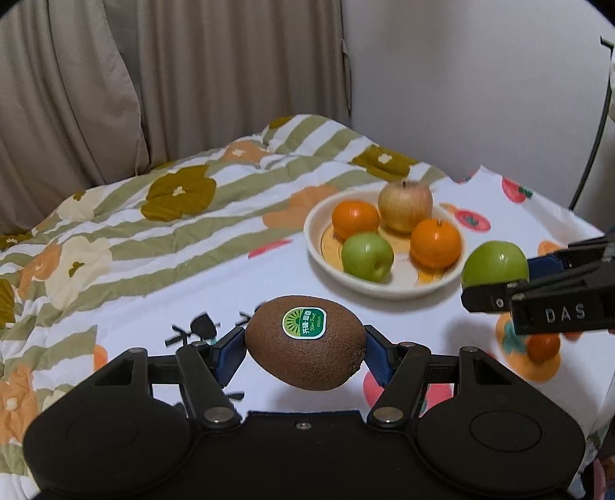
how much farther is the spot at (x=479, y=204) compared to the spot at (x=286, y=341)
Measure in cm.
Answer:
30.2
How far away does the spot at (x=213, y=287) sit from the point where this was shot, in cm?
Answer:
32.5
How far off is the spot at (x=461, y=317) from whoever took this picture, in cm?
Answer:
26.6
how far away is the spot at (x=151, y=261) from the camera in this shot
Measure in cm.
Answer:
65.7
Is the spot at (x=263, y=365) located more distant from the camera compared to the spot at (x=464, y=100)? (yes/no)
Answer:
No
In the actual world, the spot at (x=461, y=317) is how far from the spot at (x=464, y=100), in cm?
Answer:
93.8
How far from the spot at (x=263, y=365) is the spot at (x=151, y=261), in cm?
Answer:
64.2
